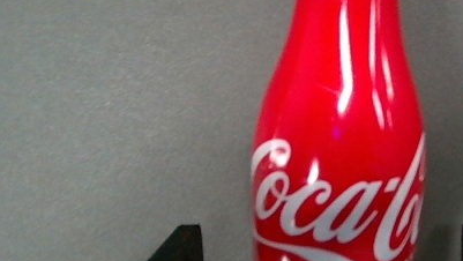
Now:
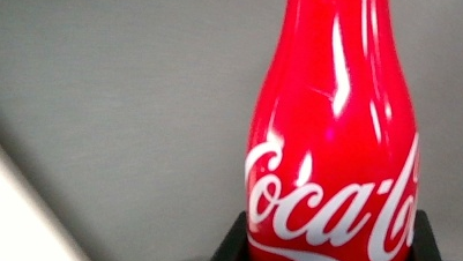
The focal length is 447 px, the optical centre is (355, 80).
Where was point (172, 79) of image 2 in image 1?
out of view
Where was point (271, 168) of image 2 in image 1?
moved
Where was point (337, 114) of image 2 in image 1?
moved
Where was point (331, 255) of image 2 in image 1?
moved
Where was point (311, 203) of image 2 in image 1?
moved
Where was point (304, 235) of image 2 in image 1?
moved
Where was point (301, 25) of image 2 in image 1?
moved
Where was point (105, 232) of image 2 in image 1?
out of view
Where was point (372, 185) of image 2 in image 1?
moved
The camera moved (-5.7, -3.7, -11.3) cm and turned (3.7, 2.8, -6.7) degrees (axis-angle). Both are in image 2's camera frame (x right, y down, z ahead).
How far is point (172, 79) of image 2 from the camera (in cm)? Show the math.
Match in image 1: out of view, so can't triangulate
Depth by eye ≈ 26.0 cm
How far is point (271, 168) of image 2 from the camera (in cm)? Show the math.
Match in image 1: it moved, so can't triangulate
Depth by eye ≈ 11.4 cm
